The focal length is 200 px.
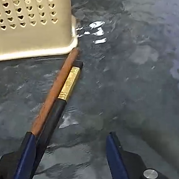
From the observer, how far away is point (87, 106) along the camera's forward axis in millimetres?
151

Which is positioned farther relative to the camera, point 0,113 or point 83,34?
point 83,34

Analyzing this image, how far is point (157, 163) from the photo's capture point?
0.124 meters

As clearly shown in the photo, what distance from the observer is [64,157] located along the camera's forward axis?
0.421ft

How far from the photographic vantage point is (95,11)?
0.224 m

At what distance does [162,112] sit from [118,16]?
0.127 metres

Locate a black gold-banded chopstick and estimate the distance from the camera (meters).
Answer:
(67, 84), 0.158 meters

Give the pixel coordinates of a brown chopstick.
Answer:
(54, 94)

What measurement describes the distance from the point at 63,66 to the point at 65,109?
0.039m

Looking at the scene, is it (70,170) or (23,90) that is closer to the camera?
(70,170)

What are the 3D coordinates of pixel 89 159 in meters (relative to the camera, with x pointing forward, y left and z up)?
(0.128, 0.000, -0.048)

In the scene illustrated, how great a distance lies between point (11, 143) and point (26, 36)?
0.092 metres

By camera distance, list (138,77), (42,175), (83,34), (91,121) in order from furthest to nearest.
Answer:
(83,34)
(138,77)
(91,121)
(42,175)

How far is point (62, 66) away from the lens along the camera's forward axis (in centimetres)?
17.4

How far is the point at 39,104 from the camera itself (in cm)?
15.2

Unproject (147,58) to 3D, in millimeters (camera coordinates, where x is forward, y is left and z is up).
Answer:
(179, -55, 29)

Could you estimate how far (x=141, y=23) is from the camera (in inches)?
8.22

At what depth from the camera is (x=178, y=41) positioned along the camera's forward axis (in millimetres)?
193

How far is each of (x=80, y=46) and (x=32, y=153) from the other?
121mm
